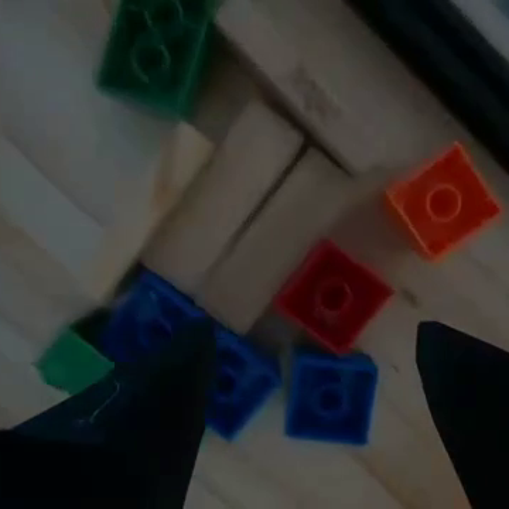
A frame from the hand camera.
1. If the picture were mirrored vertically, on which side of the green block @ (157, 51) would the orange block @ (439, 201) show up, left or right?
Right
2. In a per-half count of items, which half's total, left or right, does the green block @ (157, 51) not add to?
Right
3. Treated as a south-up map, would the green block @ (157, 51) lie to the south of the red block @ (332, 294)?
Yes
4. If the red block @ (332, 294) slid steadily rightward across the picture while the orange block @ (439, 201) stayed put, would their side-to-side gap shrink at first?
Yes
